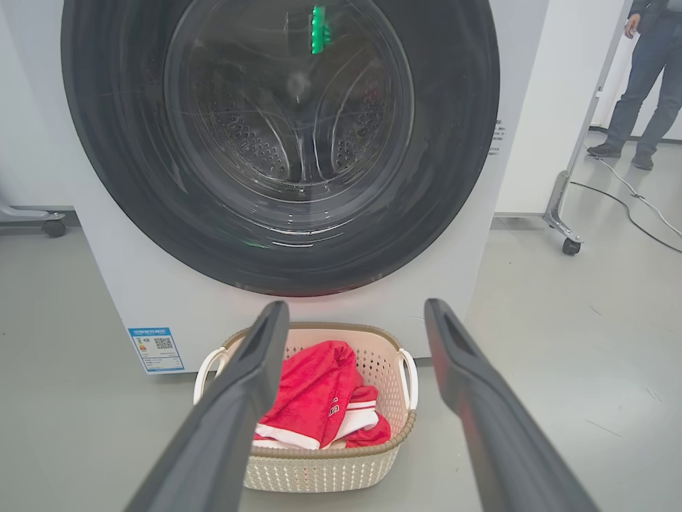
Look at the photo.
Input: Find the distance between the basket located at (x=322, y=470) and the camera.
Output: Close to 38.6 cm.
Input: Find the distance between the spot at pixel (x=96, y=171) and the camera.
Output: Close to 39.3 cm.
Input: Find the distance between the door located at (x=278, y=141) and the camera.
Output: Close to 44.9 cm.
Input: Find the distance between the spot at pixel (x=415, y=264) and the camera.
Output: Close to 51.2 cm.
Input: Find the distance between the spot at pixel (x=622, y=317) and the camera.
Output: Close to 75.2 cm.
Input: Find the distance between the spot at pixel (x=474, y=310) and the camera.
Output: Close to 77.9 cm.
